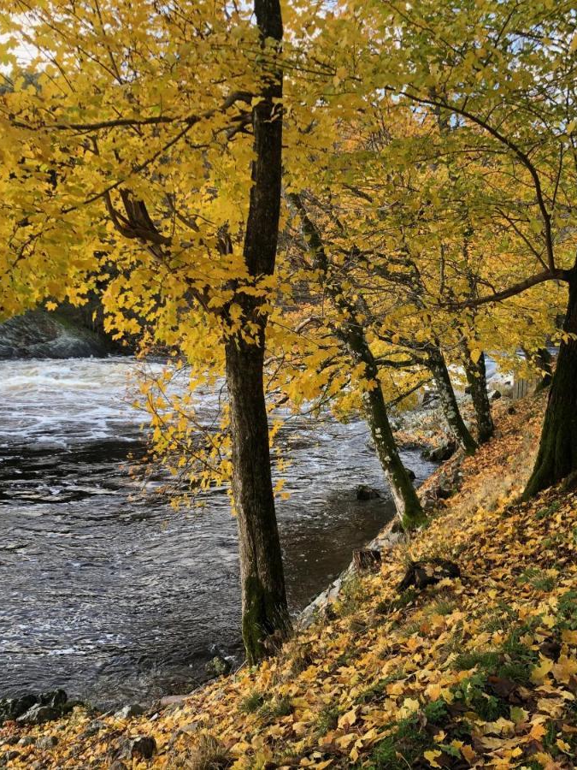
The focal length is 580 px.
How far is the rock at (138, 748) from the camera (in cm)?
496.9
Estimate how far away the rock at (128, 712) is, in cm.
655.1
